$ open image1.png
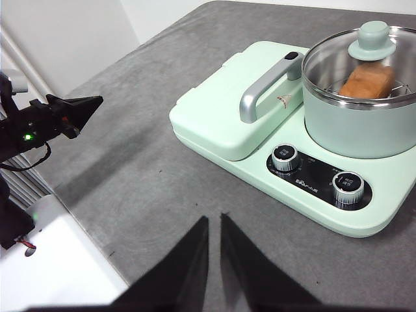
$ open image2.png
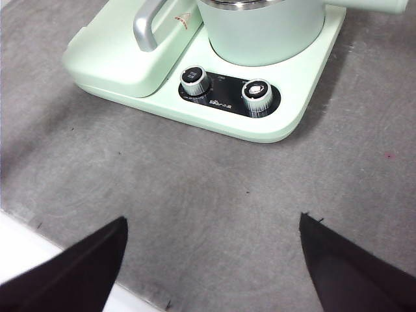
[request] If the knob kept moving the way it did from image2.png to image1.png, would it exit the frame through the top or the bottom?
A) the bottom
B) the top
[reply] A
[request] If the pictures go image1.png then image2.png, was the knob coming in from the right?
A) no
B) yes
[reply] B
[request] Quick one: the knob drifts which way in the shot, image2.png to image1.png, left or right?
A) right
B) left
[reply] A
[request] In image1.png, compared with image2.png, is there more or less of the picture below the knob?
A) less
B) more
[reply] A
